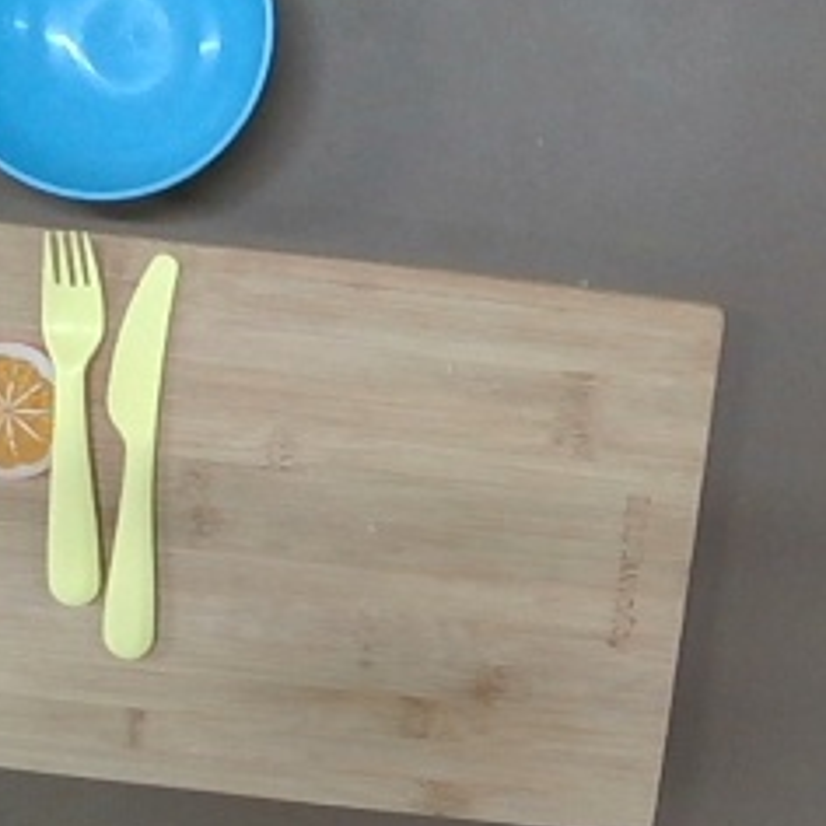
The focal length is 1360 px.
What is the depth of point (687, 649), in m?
0.602
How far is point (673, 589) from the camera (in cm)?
58.4
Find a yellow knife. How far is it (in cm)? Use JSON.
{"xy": [134, 383], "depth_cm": 56.5}
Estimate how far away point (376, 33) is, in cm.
56.2
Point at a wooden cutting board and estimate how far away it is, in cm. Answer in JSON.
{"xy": [428, 495], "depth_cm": 57.6}
